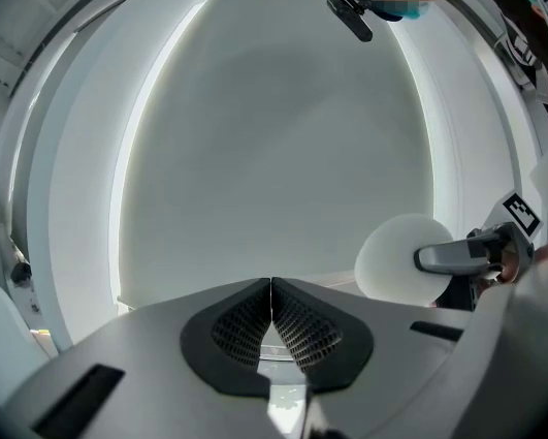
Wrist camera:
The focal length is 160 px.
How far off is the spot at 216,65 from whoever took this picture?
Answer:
28.0 centimetres
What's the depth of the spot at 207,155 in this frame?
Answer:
29.7 centimetres
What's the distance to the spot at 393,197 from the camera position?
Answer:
31.2 centimetres
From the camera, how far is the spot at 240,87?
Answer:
28.7 centimetres
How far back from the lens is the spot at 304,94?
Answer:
29.2 centimetres
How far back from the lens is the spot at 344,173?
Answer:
30.6 centimetres
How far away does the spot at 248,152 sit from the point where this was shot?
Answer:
29.9 centimetres
